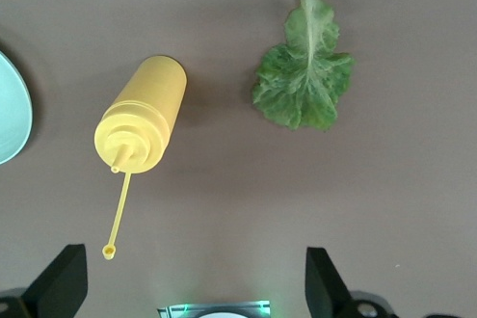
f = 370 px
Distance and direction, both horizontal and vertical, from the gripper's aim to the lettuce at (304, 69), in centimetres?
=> Right 11 cm; up 9 cm
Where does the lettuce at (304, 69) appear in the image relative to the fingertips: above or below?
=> Above
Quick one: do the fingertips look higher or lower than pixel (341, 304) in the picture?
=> Higher
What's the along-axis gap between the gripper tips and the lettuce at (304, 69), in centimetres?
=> ~29 cm
